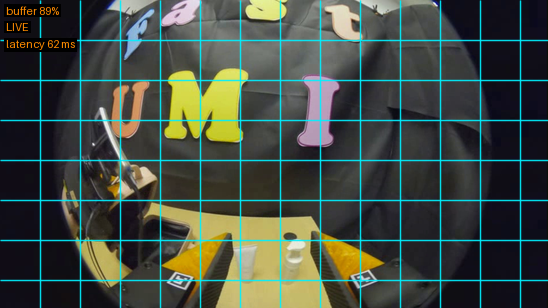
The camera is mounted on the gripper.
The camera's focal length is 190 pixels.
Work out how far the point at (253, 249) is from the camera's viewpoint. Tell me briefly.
37.1 cm.
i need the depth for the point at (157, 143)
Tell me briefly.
It's about 72.9 cm away.
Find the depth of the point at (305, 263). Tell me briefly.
The depth is 53.2 cm.
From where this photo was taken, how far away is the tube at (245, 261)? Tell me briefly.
36.0 cm, roughly.
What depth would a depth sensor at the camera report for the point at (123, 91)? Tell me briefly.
Estimated at 67.0 cm.
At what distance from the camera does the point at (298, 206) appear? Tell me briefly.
Estimated at 84.2 cm.
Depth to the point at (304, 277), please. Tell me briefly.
45.7 cm from the camera.
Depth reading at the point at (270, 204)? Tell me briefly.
It's roughly 82.2 cm from the lens.
